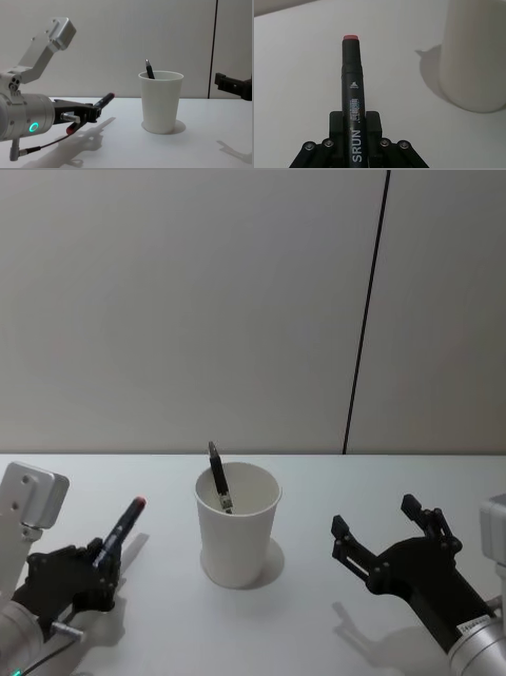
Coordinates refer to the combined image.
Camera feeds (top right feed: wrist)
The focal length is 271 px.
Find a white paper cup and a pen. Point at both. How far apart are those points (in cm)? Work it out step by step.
White paper cup: at (496, 35), depth ≈ 16.5 cm
Pen: at (352, 90), depth ≈ 17.9 cm
Difference across the image ≈ 9.5 cm
Depth difference = 17.9 - 16.5 = 1.4 cm
Total distance = √(difference across the image² + depth difference²) = √(9.5² + 1.4²) = 9.6 cm
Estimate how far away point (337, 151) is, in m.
0.154
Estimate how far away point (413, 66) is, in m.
0.273
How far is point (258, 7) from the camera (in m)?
0.354
